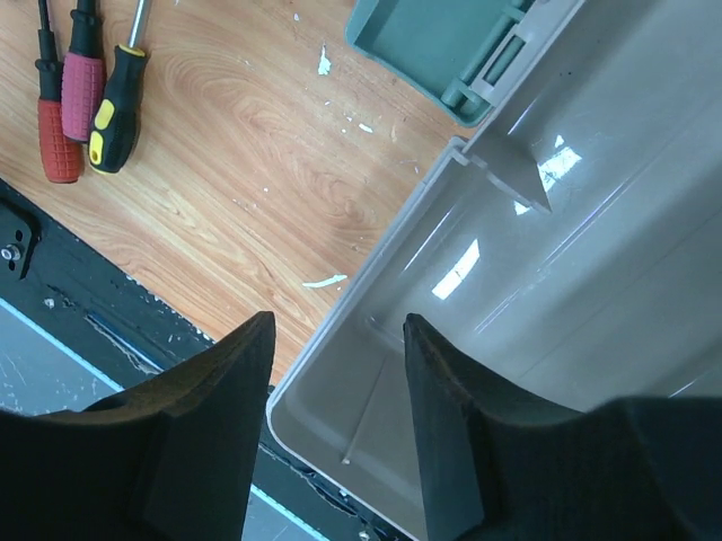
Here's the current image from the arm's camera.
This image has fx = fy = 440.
[request] Looking at the picture, what's the actual width of the pinkish handle? Roughly is fine.
[reply] 1 in
[request] If you measured the pinkish handle with a tape, what would you get along its longest side? Roughly is fine.
[reply] 2 in
